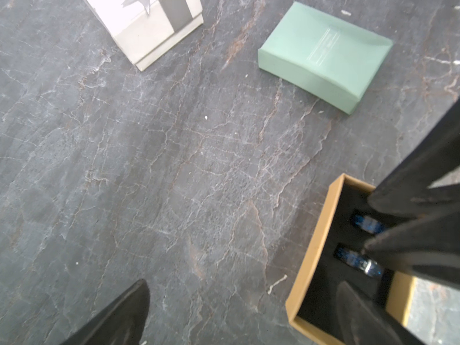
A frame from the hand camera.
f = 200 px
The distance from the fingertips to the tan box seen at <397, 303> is 2.9 inches.
